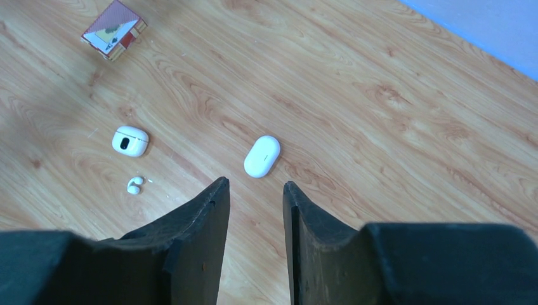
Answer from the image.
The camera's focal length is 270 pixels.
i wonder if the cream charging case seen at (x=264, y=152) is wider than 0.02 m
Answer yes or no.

yes

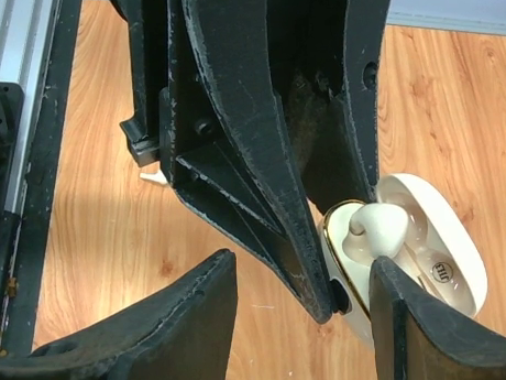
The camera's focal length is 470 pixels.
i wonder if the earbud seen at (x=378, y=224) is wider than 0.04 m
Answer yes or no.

no

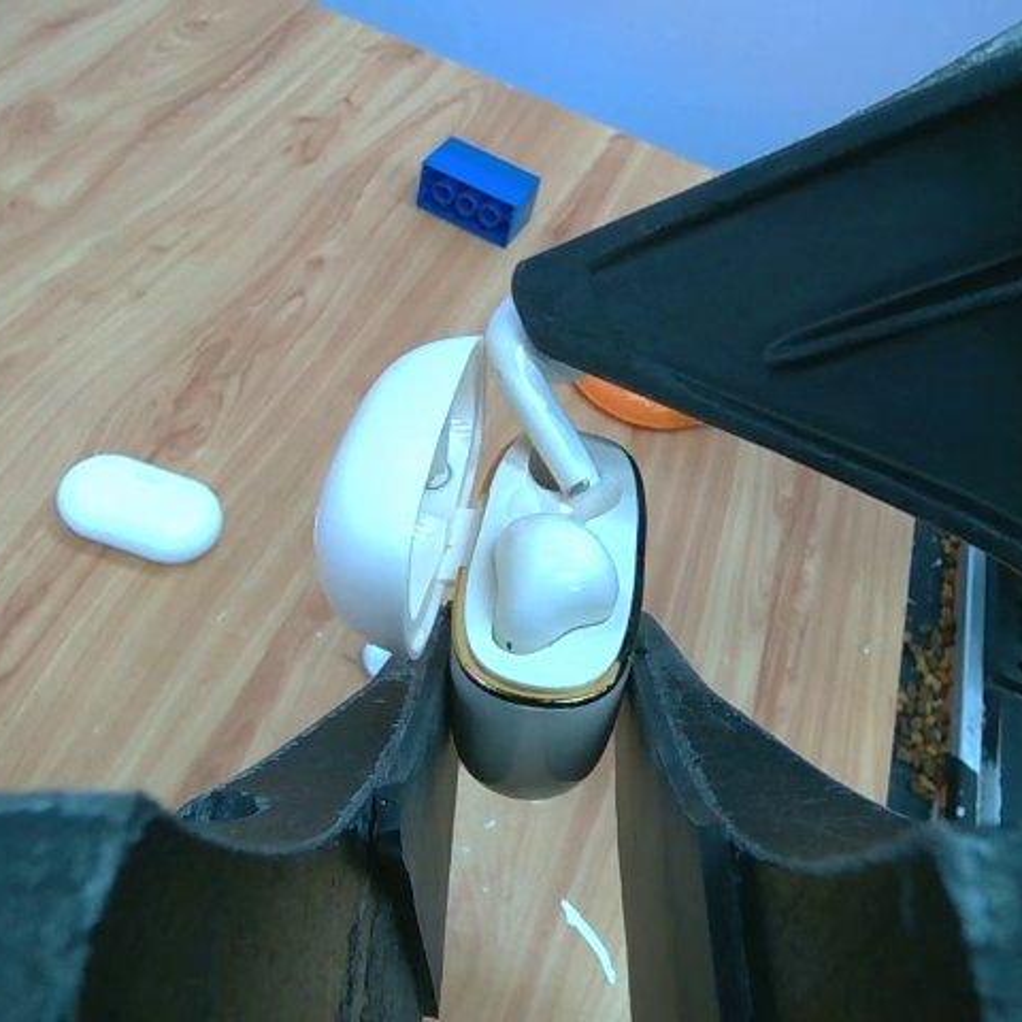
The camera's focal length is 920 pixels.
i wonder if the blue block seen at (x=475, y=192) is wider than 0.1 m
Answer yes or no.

no

